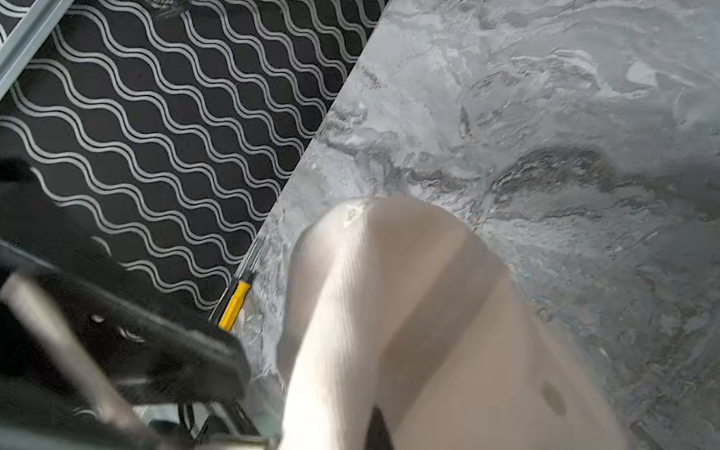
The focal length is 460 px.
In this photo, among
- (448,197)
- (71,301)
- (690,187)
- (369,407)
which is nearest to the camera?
(369,407)

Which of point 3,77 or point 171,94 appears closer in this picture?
point 3,77

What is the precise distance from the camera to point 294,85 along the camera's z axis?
82.2cm

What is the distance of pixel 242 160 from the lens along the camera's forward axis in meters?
0.792

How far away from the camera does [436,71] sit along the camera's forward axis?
646mm

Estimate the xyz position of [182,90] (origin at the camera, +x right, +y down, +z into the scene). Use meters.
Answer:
(-0.280, -0.201, 0.701)

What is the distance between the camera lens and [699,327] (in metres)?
0.330

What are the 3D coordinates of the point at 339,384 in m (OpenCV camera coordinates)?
(-0.004, 0.027, 0.087)

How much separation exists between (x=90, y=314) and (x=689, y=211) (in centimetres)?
41.1

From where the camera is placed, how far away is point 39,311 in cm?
11.7

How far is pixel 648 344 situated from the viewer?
34.5cm

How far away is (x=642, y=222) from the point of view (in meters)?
0.382

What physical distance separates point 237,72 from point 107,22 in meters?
0.203

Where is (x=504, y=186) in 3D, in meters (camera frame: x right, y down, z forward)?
(0.154, -0.041, 0.486)

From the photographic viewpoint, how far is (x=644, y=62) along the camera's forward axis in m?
0.441

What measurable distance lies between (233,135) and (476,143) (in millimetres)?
429

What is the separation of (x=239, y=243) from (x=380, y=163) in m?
0.327

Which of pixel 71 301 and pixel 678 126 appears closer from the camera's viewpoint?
pixel 71 301

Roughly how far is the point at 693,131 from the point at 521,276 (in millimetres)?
186

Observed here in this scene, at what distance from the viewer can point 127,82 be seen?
2.138 ft

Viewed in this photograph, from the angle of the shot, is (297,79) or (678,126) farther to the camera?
(297,79)

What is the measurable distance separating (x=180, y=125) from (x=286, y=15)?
10.39 inches

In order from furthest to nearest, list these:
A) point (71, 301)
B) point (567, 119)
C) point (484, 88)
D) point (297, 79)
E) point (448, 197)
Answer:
point (297, 79), point (484, 88), point (448, 197), point (567, 119), point (71, 301)
